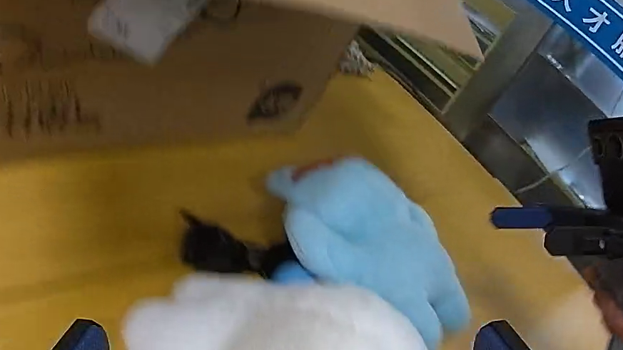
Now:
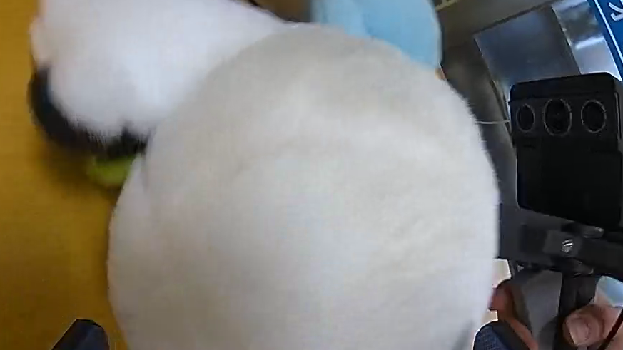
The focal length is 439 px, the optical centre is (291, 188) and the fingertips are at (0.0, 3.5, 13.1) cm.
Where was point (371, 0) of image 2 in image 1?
[328, 206]
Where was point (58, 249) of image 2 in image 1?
out of view
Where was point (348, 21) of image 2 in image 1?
[314, 236]
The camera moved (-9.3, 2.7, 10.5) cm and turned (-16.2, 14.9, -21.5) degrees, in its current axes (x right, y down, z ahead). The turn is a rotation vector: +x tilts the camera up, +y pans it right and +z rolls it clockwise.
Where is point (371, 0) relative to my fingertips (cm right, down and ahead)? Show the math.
Match in image 1: (328, 206)
Lens distortion: significant, but it mostly cancels in the depth
With the camera's turn undone = (328, 206) rotated by (16.2, -14.9, 21.5) degrees = (229, 72)
Disparity in x = 229 − 371 = -142 px
Pixels from centre = 229 − 291 = -62 px
Depth = (focal length × move right − pixels from centre × move ahead) / disparity = (439 × (-9.3) − (-62) × 10.5) / (-142) = (-4082.7 − (-651)) / (-142) = -3431.7 / (-142) = 24.2 cm
Right of the camera ≈ 4.8 cm
Down from the camera ≈ -11.3 cm
From the fingertips = (right, down, depth) − fingertips = (4.8, -11.3, 24.2) − (0.0, 3.5, 13.1) = (4.8, -14.8, 11.1) cm
If I closed now, would that point be between the fingertips? no
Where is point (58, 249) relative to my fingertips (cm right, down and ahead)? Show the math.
Match in image 1: out of view, so can't triangulate
Estimated depth ≈ 15.2 cm
Right of the camera ≈ -9.0 cm
Down from the camera ≈ 2.4 cm
From the fingertips = (right, down, depth) − fingertips = (-9.0, 2.4, 15.2) − (0.0, 3.5, 13.1) = (-9.0, -1.1, 2.1) cm
If I closed now, would that point be between the fingertips? no
